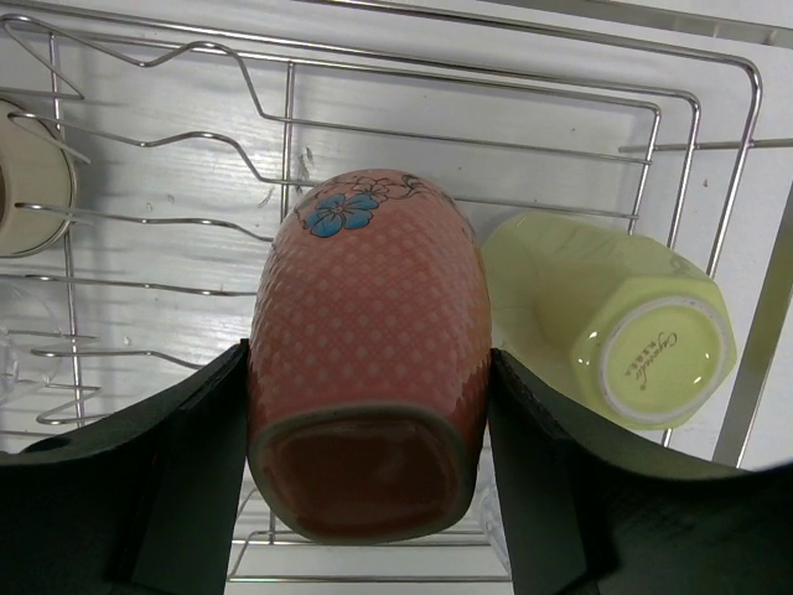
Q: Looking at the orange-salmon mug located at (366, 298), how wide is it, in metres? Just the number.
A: 0.062
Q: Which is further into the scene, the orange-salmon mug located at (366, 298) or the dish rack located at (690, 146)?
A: dish rack
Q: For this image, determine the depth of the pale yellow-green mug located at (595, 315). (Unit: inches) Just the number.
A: 6.4
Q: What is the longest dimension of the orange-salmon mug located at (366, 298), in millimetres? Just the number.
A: 112
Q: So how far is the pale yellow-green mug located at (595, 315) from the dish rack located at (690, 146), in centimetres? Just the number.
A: 16.6
